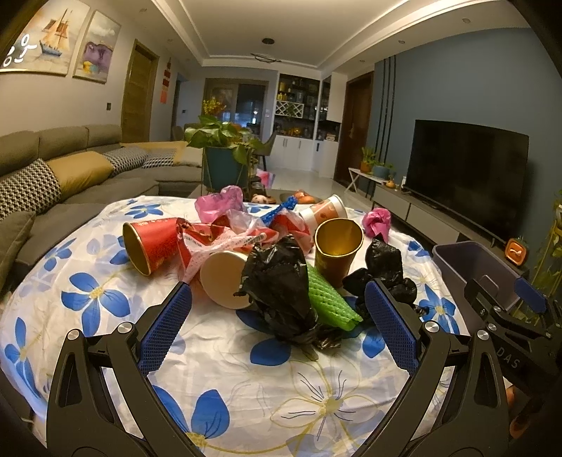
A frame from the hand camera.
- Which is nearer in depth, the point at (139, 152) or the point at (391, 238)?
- the point at (391, 238)
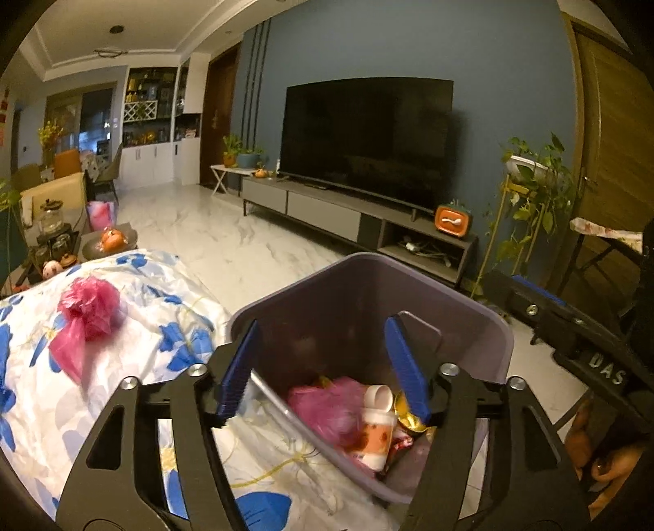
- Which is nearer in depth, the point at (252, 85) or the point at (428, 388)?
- the point at (428, 388)
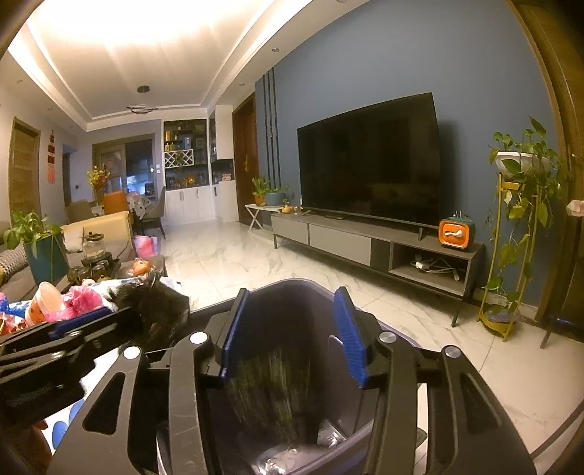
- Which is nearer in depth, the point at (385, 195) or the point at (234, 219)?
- the point at (385, 195)
